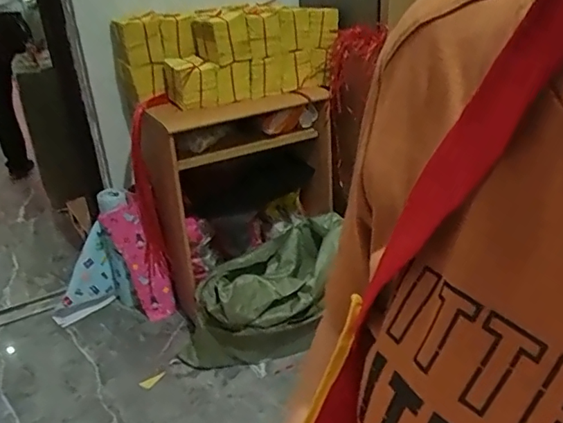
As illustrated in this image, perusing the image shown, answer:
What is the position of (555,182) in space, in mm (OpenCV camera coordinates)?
(87, -9, 166)

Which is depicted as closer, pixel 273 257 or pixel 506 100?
pixel 506 100

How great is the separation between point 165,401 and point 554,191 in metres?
1.75

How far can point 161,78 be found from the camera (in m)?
1.89

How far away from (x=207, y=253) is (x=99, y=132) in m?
0.66

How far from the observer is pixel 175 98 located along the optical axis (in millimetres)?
1727

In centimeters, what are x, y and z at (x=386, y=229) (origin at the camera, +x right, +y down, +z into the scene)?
(4.9, 0.9, 24.3)

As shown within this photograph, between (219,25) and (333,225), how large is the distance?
2.573 ft

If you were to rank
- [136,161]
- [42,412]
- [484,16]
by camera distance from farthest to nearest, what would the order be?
[136,161] > [42,412] > [484,16]

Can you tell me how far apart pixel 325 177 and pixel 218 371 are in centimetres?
85.4

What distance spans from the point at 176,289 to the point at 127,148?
0.63m

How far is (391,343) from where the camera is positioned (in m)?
0.20

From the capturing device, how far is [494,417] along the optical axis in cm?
16.2

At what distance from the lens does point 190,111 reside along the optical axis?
5.602ft

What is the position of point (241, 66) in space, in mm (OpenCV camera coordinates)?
(-139, -500, 1816)

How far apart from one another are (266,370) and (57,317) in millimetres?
879

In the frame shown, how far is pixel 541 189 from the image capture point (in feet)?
0.55

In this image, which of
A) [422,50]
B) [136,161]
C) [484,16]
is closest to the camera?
[484,16]

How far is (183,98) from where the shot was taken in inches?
67.23

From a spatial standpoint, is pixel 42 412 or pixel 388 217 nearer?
pixel 388 217

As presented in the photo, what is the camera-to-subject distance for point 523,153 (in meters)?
0.17

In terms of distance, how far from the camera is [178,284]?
7.154 ft

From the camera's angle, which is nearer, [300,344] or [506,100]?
[506,100]
